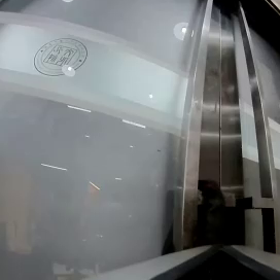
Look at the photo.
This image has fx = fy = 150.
Operator: quick check: the spot at pixel [96, 67] or the spot at pixel [236, 33] closer to cam? Answer in a sentence.
Robot: That would be the spot at pixel [96, 67].
Operator: How far does the camera sit from the spot at pixel [130, 250], in centimetres? Tell me briefly.
Robot: 25.5 cm, roughly.
Operator: Which one's nearer, the spot at pixel [260, 91] or the spot at pixel [106, 164]? Answer in a sentence.
Robot: It looks like the spot at pixel [106, 164] is nearer.
Operator: Need depth of the spot at pixel [249, 128] from the camera. [centimetres] Answer in a sentence.
Robot: The camera is 44.6 cm from the spot at pixel [249, 128].
Operator: How far do you reckon the spot at pixel [236, 33] is from the spot at pixel [130, 250], in centimetres? Tell me briefly.
Robot: Roughly 105.5 cm.
Operator: does the camera sit more than 30 cm from the spot at pixel [223, 61]
Yes or no?
Robot: Yes
